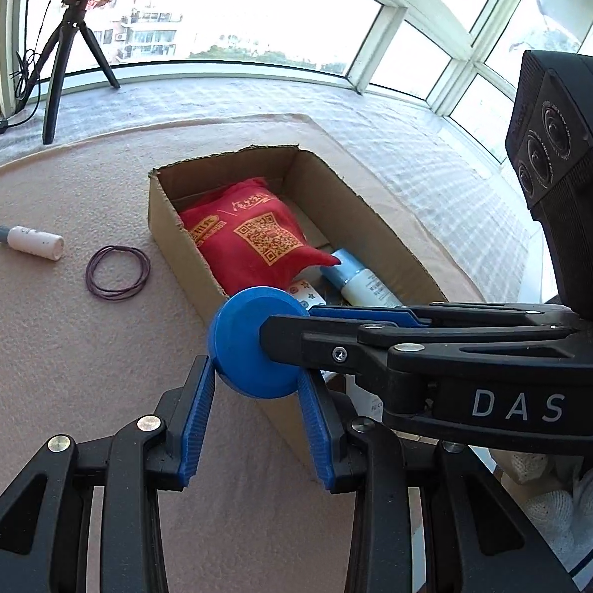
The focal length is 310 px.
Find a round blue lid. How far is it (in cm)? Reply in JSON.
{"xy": [242, 363], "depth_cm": 11.8}
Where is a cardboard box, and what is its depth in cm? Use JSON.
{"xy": [333, 214], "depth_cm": 29.5}
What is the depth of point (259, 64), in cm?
58.7
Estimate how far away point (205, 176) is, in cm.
25.0
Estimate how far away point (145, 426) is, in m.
0.075
